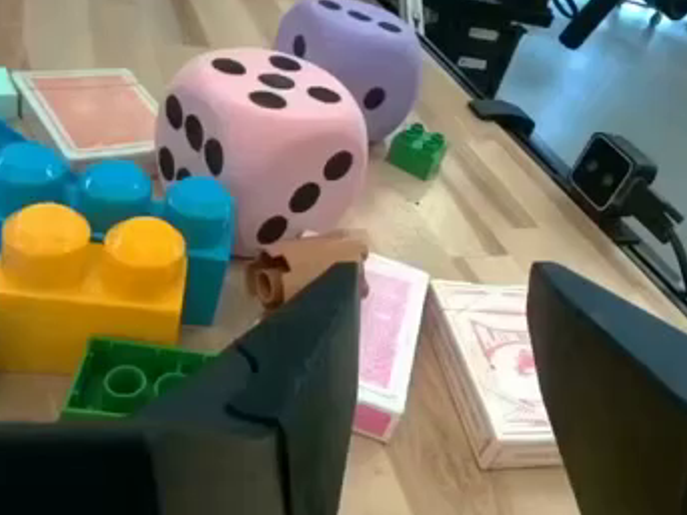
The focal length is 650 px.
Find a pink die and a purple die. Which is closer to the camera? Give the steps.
Pink die: pixel (259, 121), depth ~ 27.9 cm
Purple die: pixel (339, 33), depth ~ 40.7 cm
Compare the depths: 27.9 < 40.7
Closer to the camera: pink die
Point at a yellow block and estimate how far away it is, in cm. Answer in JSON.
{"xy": [73, 289], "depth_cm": 21.5}
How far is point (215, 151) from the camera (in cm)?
28.5
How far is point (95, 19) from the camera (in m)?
0.48
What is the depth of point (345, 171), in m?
0.32
